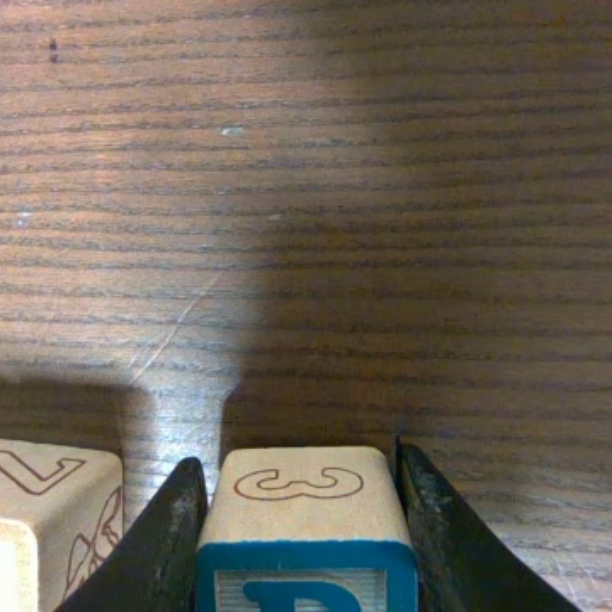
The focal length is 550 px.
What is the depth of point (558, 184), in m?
0.094
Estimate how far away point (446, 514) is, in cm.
7.1
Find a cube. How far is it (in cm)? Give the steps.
Position in the image: (303, 538)
Edge pixels: (203, 529), (405, 529)
Apparent size = 405 - 203 = 202 px
Real size: about 2.7 cm
Depth = focal length * real size / apparent size = 550 * 2.7 / 202 = 7.4 cm
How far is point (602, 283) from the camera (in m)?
0.094
